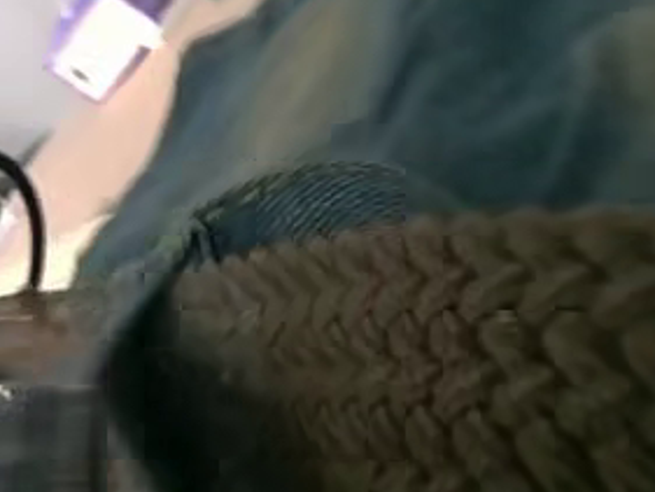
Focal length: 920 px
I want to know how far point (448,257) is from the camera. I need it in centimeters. About 10 cm
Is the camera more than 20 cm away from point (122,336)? No
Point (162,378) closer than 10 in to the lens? Yes
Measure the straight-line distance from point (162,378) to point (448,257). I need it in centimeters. About 5 cm
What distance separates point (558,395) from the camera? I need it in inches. About 3 in
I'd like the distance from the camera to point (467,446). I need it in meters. About 0.09 m
